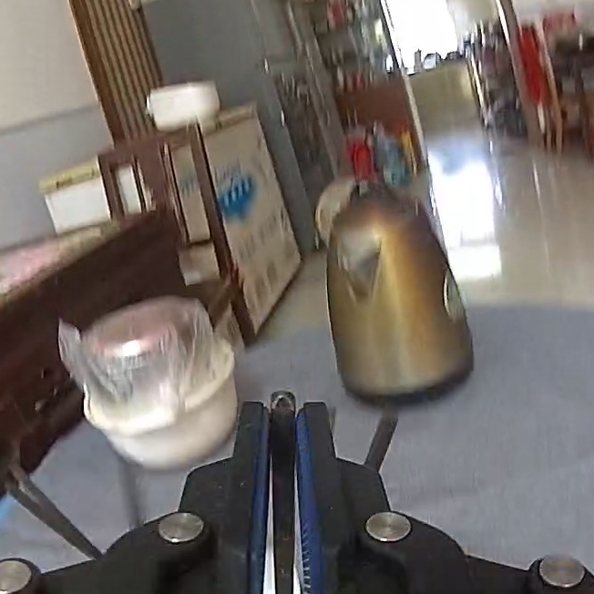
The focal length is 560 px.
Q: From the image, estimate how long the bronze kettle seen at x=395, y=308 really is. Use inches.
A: Around 9.0 inches
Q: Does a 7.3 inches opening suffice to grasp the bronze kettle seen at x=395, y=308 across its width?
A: Yes
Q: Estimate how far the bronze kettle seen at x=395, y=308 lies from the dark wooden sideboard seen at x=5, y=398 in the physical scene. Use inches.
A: Around 19.5 inches
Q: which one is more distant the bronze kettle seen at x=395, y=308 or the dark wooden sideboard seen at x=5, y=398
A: The dark wooden sideboard
